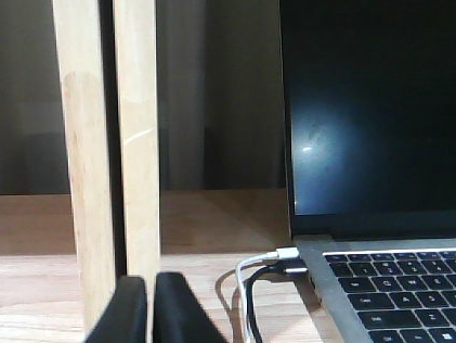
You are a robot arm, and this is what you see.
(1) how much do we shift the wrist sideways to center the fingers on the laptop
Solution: 22.2 centimeters to the right or so.
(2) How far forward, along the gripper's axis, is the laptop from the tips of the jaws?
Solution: About 36.6 centimeters.
